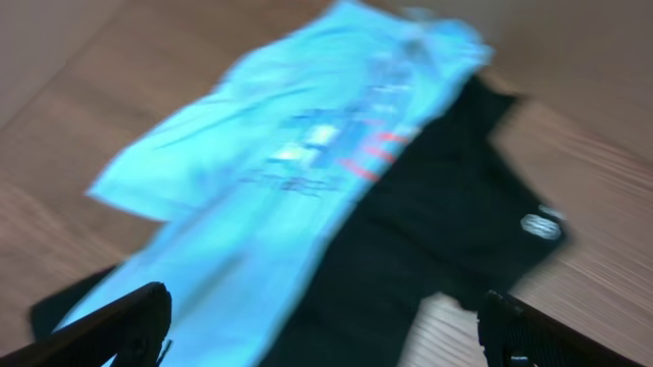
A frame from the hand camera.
In this image, the depth of the spot at (418, 241) is roughly thirty centimetres.
In this image, the depth of the spot at (335, 282) is roughly twenty-eight centimetres.
In this image, the depth of the spot at (22, 74) is roughly thirty-two centimetres.
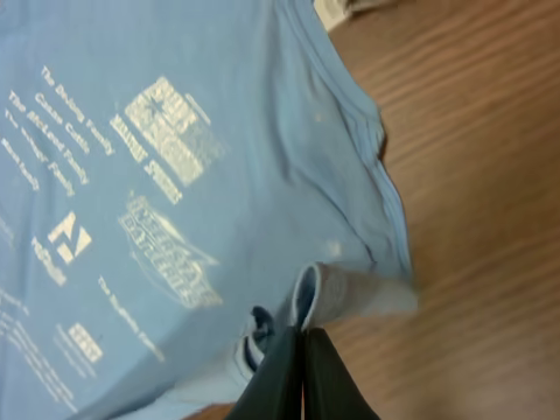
In this image, the depth of the spot at (55, 100) is roughly thirty-eight centimetres.
In this image, the depth of the spot at (153, 131) is roughly thirty-four centimetres.
In this image, the depth of the spot at (145, 337) is roughly thirty-six centimetres.
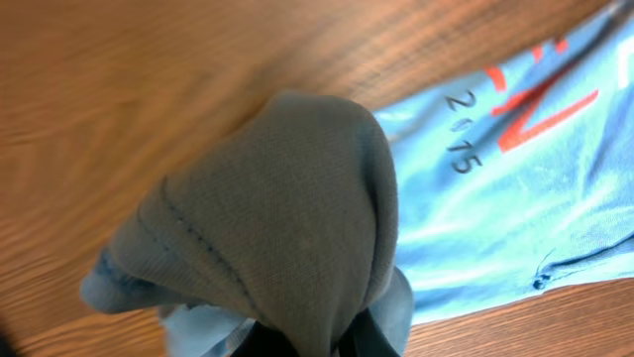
In this image, the depth of the spot at (530, 196) is roughly twenty-one centimetres.
In this image, the depth of the spot at (383, 27) is roughly nineteen centimetres.
In this image, the depth of the spot at (561, 159) is roughly twenty centimetres.
